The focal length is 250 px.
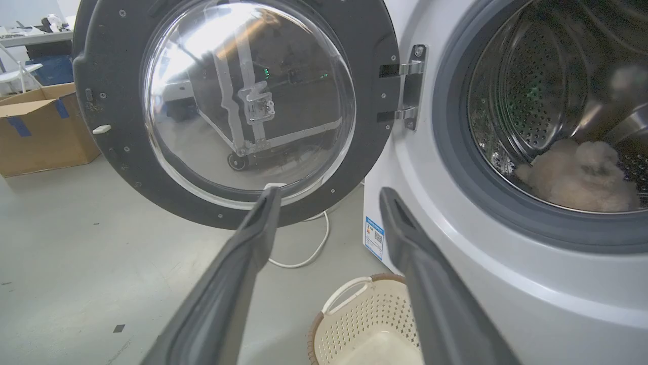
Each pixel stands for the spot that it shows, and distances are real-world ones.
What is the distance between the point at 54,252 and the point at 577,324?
1347 mm

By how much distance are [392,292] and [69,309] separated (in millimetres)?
835

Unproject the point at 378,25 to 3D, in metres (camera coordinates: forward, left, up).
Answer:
(0.342, -0.078, 0.219)

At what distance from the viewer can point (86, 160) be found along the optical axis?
4.289ft

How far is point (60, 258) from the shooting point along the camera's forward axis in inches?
30.55

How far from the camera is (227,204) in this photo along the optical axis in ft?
1.365

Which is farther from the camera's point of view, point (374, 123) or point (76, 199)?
point (76, 199)

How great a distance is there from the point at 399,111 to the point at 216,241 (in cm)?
70.0

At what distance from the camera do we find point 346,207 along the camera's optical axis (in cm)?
93.4

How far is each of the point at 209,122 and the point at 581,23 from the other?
0.721 m

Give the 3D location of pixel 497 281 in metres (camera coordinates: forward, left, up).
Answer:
(0.381, -0.277, -0.157)

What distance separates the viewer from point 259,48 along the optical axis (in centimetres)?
31.5

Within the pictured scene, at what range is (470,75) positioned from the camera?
14.35 inches

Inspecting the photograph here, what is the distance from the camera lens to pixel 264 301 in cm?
62.8

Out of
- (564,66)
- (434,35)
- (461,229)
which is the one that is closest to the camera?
(434,35)

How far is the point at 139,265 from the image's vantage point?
738mm

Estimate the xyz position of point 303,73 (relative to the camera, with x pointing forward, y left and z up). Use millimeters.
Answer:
(342, 26, 150)

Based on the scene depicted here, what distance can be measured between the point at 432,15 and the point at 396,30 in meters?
0.058

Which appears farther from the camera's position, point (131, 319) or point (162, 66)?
point (131, 319)

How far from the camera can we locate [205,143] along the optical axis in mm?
362

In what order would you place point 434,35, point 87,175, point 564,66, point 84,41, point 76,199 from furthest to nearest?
point 87,175
point 76,199
point 564,66
point 434,35
point 84,41

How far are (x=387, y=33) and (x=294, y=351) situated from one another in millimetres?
621

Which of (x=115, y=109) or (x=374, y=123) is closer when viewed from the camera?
(x=115, y=109)
